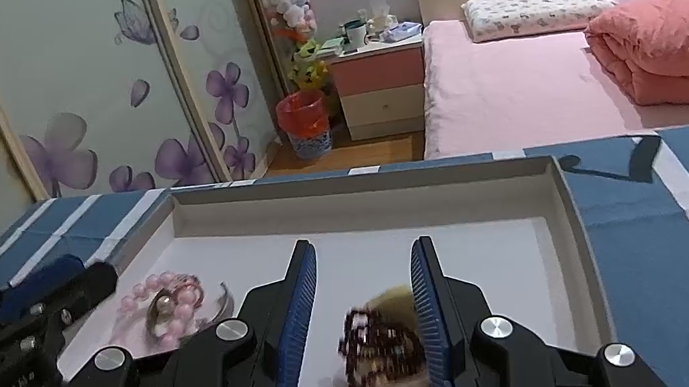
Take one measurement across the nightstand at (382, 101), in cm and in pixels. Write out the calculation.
Physical size ≈ 45.4 cm
Endpoints: (373, 43), (388, 135)
Size in the image = sqrt((388 - 373)^2 + (135 - 43)^2) = 93 px
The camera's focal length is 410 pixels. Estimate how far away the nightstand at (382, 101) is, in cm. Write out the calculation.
Depth = focal length * physical size / size in the image = 410 * 45.4 / 93 = 200.2 cm
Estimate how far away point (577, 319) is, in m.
0.178
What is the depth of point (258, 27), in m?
2.142
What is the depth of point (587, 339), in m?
0.162
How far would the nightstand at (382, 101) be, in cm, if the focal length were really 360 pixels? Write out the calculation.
Depth = focal length * physical size / size in the image = 360 * 45.4 / 93 = 175.7 cm
